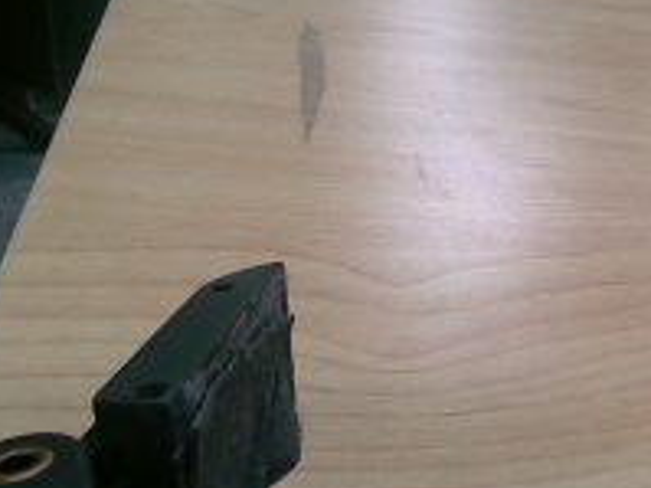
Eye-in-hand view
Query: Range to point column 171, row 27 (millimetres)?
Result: About 282 mm from the camera.
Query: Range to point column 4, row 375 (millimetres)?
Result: About 153 mm from the camera.
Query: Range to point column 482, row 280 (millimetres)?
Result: About 185 mm from the camera.
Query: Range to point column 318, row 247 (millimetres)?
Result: About 190 mm from the camera.
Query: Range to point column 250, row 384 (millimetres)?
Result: About 83 mm from the camera.
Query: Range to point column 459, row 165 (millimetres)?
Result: About 227 mm from the camera.
